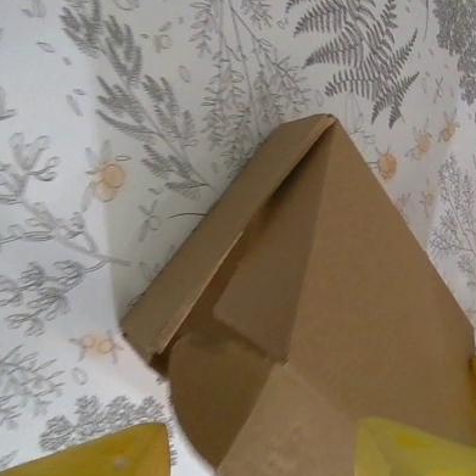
- Please report the left/right offset of the paper box seen at (348, 331) from the gripper. I need it in centimeters.
- right: 3.4cm
- Is the paper box seen at (348, 331) still farther away than 20cm along the line the tool tip is pointing? True or false?
- false
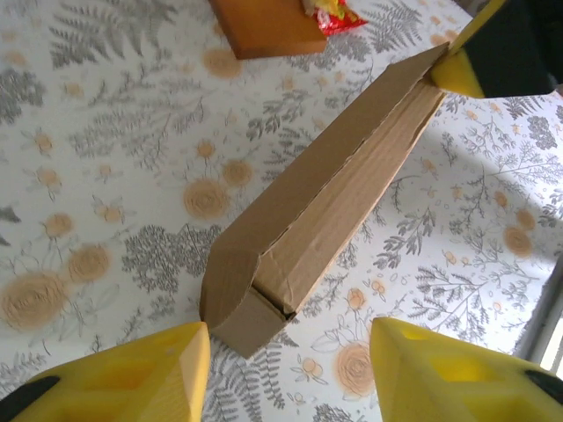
- Please report the left/right offset of the wooden stand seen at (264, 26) from the gripper. I need it in centimeters.
- left: 2.7cm
- Is the wooden stand still farther away than 20cm along the line the tool tip is pointing? True or false?
- true
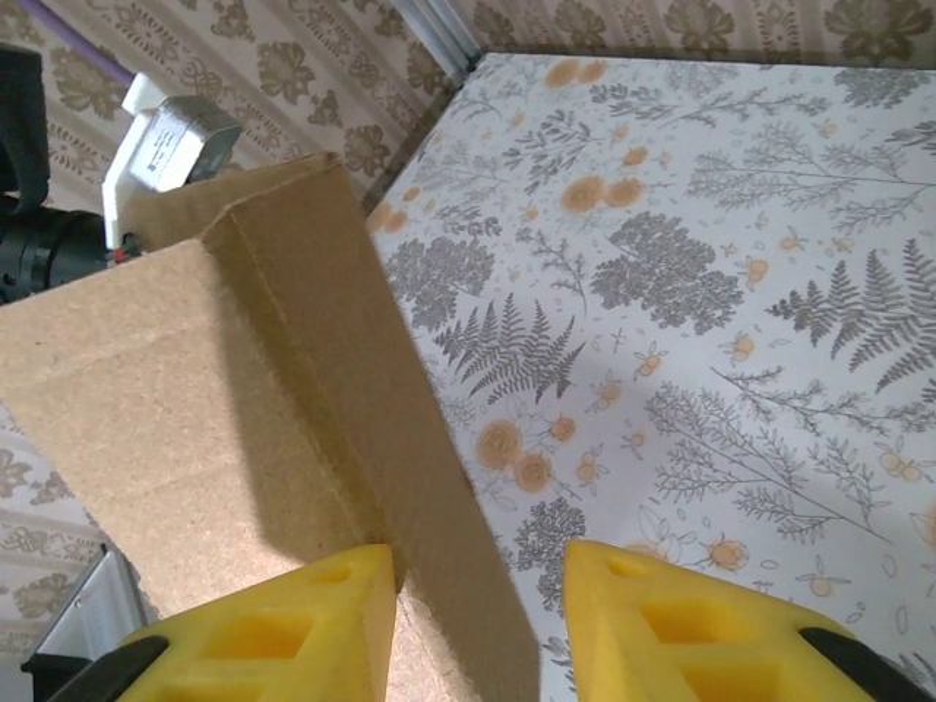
- Please report the left/right offset of the paper box seen at (190, 410) from the gripper. I need it in centimeters.
- left: 4.9cm
